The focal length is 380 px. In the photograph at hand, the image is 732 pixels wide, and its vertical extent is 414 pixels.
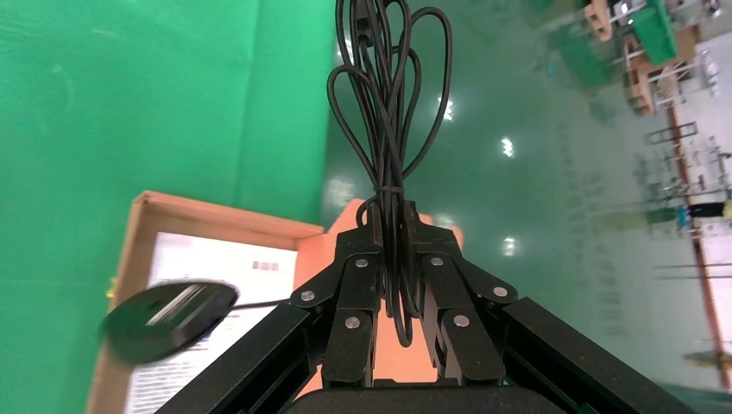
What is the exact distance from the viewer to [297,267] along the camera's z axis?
0.422 m

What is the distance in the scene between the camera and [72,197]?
0.300 meters

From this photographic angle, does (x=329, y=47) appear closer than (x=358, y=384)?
No

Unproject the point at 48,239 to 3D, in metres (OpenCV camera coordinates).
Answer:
(-0.246, 0.022, 0.287)

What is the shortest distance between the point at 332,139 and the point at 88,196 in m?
0.278

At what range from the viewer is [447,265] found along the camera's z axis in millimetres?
112

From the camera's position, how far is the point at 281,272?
0.412 m

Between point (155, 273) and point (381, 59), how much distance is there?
29.3cm

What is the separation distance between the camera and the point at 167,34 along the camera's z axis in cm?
37.2

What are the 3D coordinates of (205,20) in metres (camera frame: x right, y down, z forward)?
(-0.175, -0.206, 0.402)

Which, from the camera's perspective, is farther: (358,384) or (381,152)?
(381,152)

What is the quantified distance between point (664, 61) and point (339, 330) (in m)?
5.251

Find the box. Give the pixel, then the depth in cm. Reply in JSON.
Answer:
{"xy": [131, 249], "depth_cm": 32.0}

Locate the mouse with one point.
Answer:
(168, 317)

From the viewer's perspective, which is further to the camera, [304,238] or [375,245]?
[304,238]

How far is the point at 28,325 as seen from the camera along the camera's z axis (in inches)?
10.69

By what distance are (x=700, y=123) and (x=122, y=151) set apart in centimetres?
588.6

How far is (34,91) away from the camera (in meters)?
0.294

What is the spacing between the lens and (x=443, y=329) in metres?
0.088
